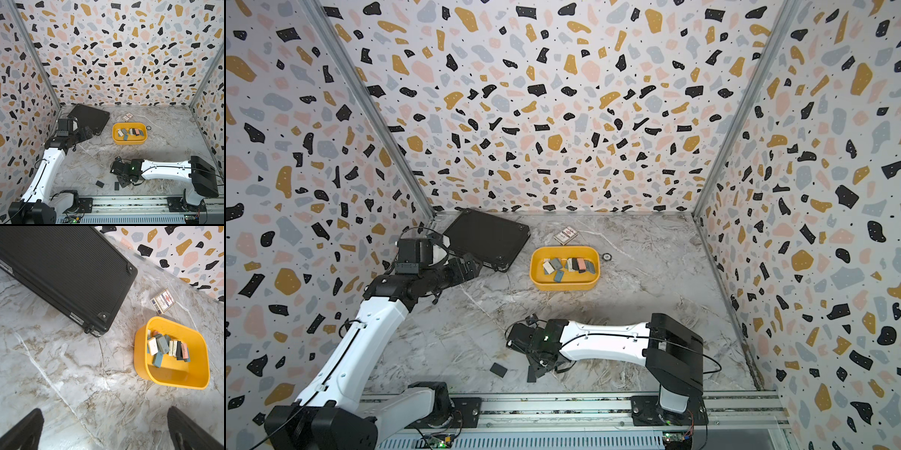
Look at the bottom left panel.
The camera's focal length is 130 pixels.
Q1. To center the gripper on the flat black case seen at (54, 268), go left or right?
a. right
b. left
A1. b

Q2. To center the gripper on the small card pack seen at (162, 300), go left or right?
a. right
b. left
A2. a

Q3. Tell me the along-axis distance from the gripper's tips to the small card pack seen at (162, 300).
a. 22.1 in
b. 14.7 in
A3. b

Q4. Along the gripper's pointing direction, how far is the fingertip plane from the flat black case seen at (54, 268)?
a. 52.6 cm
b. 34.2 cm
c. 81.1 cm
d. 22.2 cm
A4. d

